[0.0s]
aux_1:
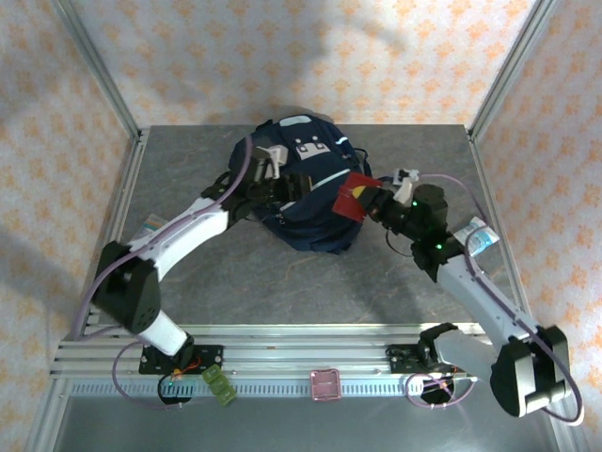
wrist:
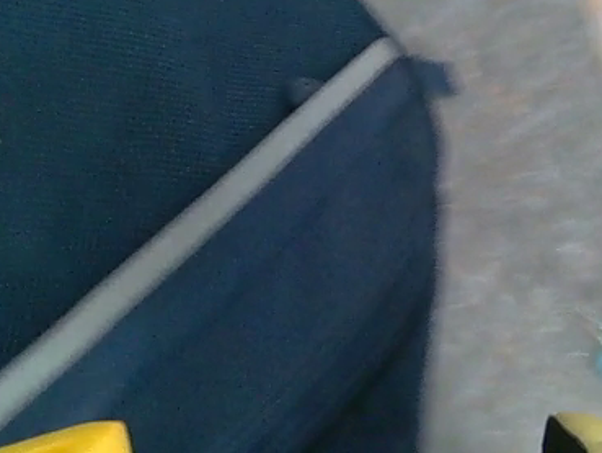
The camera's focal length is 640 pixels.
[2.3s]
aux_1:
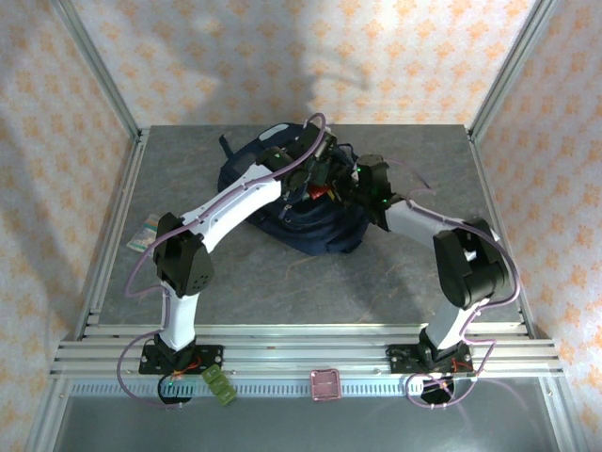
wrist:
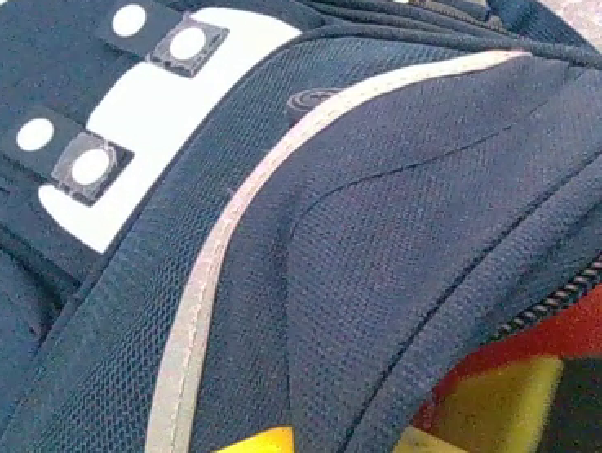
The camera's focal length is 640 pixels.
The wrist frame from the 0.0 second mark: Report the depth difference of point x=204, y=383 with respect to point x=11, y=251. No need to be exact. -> 3 cm behind.
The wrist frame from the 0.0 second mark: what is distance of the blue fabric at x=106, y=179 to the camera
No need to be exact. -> I'd estimate 19 cm.
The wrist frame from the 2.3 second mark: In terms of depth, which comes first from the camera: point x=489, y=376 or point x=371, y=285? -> I'd say point x=371, y=285.
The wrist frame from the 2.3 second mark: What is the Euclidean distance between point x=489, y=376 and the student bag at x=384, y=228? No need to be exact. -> 5 cm
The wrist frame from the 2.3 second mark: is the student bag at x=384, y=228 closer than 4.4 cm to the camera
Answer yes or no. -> No.
